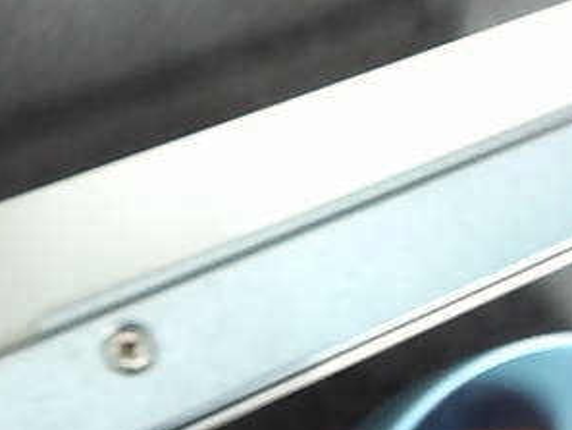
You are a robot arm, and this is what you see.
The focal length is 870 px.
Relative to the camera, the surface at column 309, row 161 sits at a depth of 12.8 centimetres.
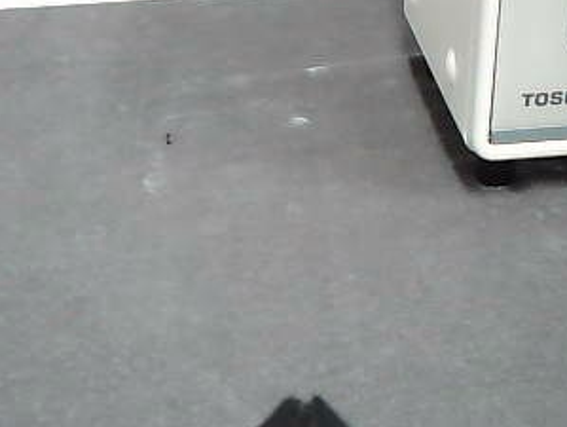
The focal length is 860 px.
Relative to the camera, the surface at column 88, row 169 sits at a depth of 46.2 centimetres.
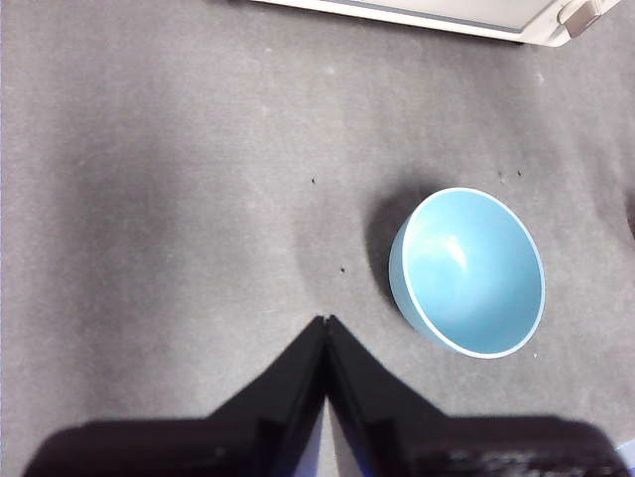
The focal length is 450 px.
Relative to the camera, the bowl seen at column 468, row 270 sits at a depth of 36.7 centimetres.
